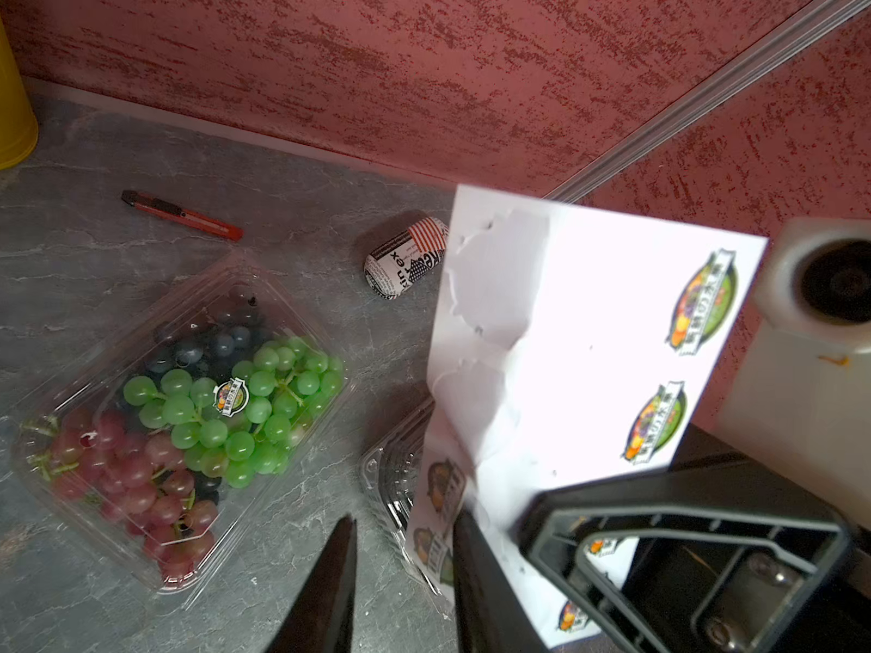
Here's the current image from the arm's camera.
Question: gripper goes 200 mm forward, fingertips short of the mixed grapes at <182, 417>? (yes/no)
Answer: No.

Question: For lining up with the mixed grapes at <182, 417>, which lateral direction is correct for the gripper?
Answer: Left.

